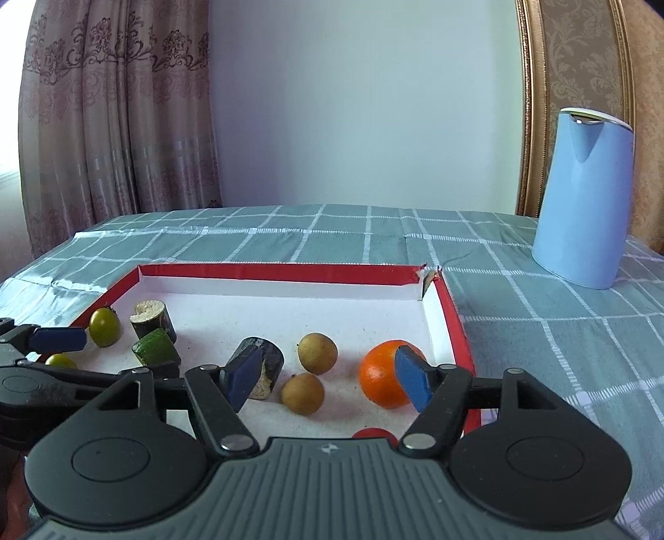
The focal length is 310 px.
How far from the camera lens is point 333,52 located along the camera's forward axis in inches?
35.62

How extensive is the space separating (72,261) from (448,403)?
1.995 ft

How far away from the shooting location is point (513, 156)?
82.5cm

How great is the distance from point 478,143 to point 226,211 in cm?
80.1

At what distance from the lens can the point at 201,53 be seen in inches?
40.76

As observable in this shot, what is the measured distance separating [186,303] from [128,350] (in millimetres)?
84

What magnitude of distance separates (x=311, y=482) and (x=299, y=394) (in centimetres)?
13.8

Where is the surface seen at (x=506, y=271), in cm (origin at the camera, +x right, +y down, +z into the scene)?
(22.9, -0.7, 35.2)

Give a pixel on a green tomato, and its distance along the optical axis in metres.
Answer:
(105, 327), 0.225 metres

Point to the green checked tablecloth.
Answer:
(332, 233)

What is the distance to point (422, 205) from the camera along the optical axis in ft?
3.406

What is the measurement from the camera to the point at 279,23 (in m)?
0.903

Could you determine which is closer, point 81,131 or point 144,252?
point 144,252

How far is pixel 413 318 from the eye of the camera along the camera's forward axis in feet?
0.882

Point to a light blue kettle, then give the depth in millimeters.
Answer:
[581, 200], 291 millimeters

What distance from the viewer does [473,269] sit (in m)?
0.359

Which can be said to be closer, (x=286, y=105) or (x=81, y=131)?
(x=81, y=131)

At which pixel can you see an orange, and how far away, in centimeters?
(384, 380), 17.8 centimeters

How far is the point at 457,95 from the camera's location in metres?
0.822

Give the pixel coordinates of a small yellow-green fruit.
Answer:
(60,360)

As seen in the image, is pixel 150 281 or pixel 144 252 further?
pixel 144 252

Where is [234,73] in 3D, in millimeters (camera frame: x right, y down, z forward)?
(-395, -854, 1062)

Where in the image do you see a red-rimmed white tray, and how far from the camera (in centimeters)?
(274, 272), 30.1 centimeters
